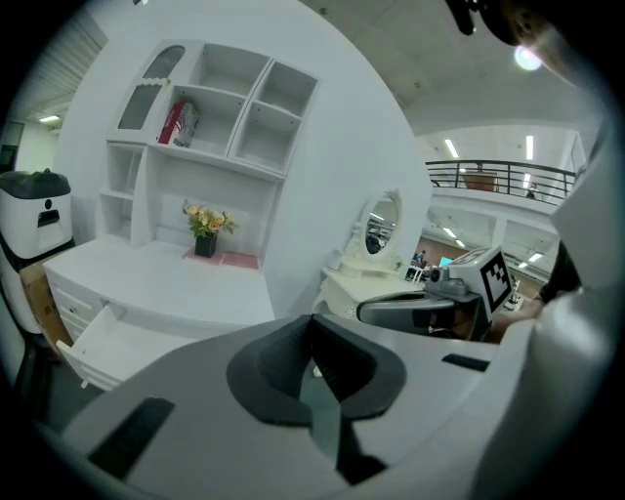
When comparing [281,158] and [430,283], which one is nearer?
[430,283]

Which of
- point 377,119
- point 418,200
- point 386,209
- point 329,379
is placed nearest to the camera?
point 329,379

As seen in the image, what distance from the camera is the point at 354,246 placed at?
1.250 meters

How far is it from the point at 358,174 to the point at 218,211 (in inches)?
42.53

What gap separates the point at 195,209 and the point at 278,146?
0.630m

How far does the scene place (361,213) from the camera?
1.235 meters

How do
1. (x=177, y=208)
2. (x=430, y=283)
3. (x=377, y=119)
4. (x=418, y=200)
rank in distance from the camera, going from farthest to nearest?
(x=418, y=200), (x=377, y=119), (x=177, y=208), (x=430, y=283)

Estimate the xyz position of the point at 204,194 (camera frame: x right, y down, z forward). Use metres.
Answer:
(-0.642, -0.312, 0.745)

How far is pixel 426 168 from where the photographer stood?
4.891ft

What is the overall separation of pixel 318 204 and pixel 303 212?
5.26 inches

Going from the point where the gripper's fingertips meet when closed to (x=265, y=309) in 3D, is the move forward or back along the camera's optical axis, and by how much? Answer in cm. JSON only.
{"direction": "forward", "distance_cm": 40.6}

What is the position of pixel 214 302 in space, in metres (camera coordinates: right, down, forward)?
(-0.342, 0.196, 0.446)

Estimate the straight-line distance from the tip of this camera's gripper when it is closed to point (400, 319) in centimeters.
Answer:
8.6

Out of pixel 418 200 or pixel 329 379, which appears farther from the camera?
pixel 418 200

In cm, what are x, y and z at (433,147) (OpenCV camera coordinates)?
(352.4, -286.9, 305.3)

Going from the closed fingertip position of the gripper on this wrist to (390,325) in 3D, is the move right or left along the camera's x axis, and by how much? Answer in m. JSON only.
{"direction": "right", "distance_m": 0.073}

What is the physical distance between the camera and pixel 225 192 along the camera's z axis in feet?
2.598

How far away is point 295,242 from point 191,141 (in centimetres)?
95.8

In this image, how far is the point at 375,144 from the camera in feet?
3.567

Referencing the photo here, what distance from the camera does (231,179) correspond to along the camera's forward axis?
2.573 feet

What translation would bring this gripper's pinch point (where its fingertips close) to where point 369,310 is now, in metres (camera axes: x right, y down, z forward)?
(0.052, 0.012, 0.030)

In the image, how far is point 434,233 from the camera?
4741 mm

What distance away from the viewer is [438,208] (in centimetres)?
397.5

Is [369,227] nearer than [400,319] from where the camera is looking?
No

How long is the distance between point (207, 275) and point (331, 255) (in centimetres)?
87.7

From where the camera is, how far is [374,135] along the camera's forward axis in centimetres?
105.7

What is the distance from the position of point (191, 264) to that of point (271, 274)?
56.3cm
